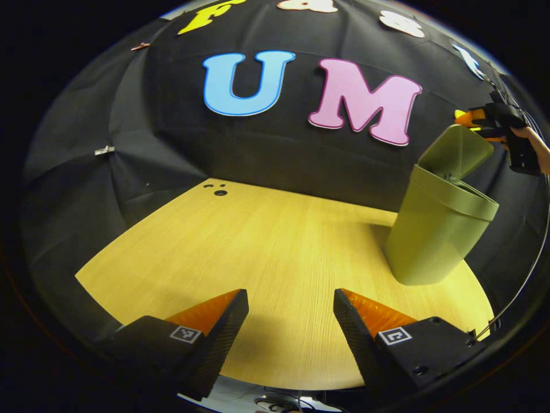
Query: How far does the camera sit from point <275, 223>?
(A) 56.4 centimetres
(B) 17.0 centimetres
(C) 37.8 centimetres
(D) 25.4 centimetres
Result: A
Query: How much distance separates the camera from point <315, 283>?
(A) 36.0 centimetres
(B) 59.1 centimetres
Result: A
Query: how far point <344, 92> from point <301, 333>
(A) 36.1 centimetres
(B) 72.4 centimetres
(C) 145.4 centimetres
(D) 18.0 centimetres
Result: B
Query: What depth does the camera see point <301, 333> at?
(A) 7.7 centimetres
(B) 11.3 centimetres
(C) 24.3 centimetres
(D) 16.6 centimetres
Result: C
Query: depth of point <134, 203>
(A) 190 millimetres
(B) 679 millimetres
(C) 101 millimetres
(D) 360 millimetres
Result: B
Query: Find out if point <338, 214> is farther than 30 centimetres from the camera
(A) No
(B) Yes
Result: B
